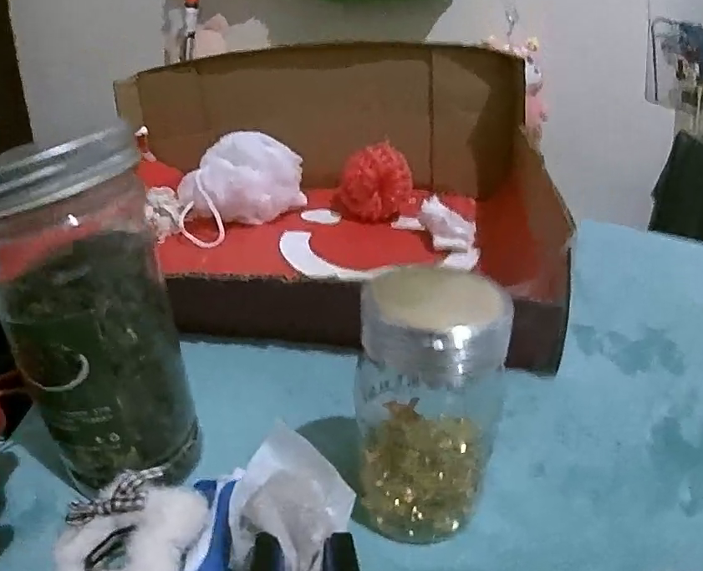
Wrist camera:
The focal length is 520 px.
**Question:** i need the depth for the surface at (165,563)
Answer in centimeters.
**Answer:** 11.7 centimeters

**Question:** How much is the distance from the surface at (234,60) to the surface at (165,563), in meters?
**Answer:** 0.437 meters

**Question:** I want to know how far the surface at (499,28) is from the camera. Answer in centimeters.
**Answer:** 107.3 centimeters

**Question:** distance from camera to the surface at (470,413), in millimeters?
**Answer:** 131 millimeters

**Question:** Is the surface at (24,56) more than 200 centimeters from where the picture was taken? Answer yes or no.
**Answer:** No

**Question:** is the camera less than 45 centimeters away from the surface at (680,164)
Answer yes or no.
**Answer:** No

